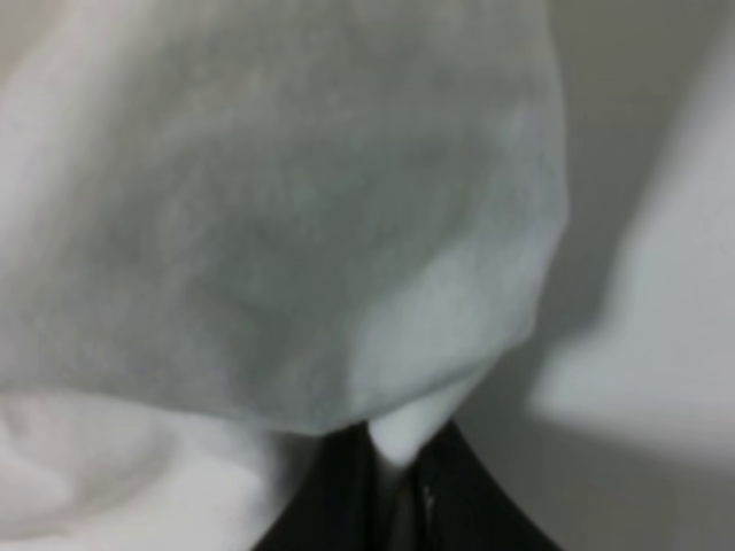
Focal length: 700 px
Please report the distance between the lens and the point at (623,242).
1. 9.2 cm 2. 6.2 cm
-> 1
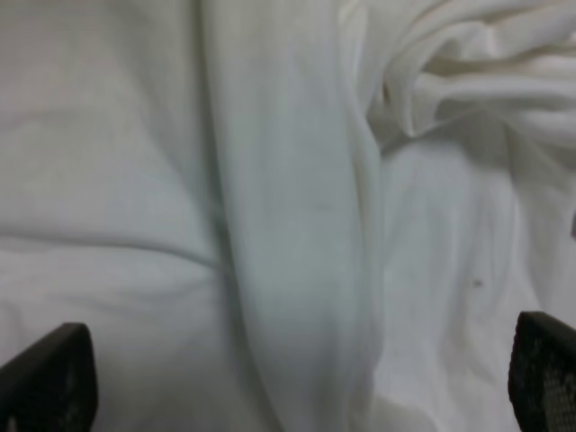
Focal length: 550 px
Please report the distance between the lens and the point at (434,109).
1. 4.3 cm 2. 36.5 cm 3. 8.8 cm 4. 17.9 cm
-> 4
